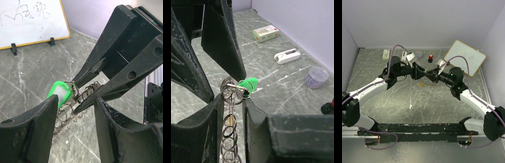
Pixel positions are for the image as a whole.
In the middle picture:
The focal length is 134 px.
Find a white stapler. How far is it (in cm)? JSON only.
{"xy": [287, 56], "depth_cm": 51.0}
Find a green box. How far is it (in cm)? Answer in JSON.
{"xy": [265, 33], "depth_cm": 58.2}
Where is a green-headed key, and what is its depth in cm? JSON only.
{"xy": [247, 84], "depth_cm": 13.1}
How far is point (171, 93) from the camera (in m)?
0.418
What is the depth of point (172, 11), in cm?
9.6
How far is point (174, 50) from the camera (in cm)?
11.2
